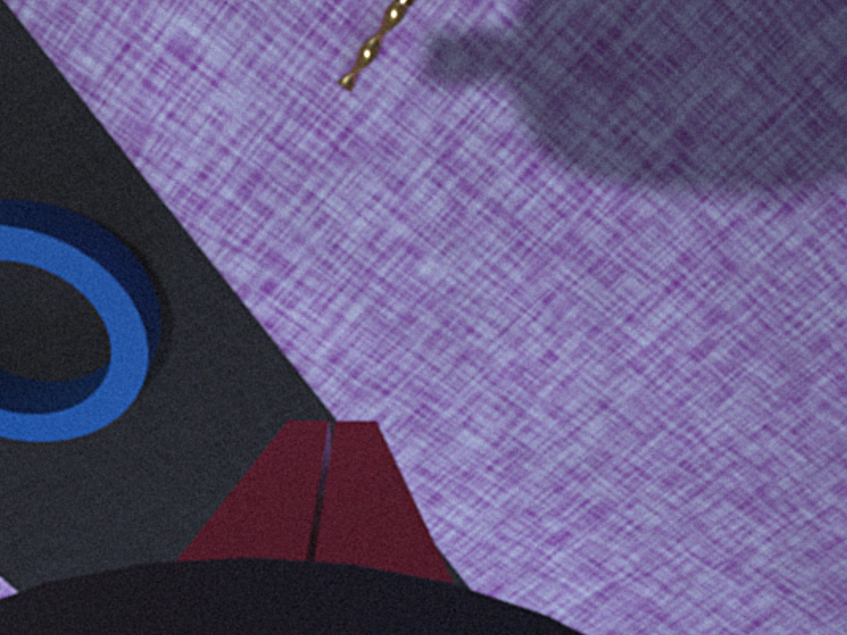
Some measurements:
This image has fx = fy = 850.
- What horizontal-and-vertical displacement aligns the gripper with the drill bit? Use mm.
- 10 mm right / 19 mm up
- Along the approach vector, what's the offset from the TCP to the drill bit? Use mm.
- about 216 mm
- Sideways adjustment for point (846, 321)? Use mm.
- 209 mm right
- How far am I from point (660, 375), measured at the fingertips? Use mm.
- about 301 mm
